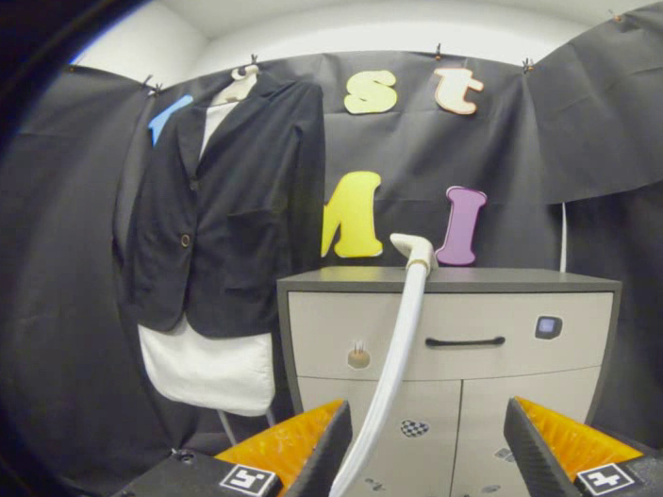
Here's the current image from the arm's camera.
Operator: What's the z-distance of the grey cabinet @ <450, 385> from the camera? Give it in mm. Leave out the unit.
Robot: 385
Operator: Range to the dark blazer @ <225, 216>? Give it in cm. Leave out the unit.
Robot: 56.0
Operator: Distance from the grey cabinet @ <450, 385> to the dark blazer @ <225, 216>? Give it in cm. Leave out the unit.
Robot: 51.7
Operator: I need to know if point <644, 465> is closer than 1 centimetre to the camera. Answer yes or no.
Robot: No
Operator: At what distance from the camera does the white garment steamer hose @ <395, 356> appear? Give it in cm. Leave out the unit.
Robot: 30.1
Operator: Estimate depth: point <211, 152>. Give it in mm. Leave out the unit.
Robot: 591
